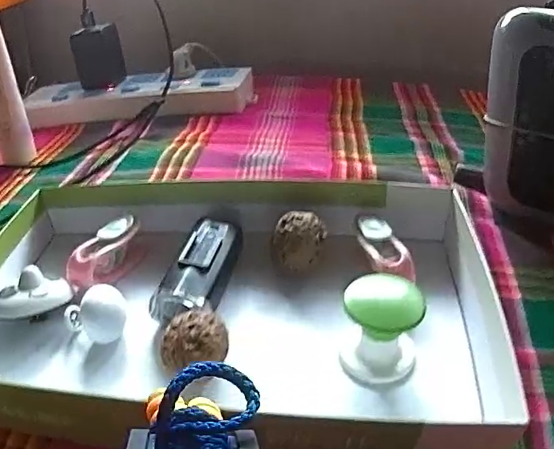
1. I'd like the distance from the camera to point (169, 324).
Close to 8.5 inches.
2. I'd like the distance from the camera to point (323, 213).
Close to 10.5 inches.
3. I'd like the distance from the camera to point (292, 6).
Close to 22.4 inches.
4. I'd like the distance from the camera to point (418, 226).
Close to 10.4 inches.
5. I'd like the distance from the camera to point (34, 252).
Close to 10.4 inches.
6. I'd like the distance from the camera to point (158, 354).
Close to 8.1 inches.
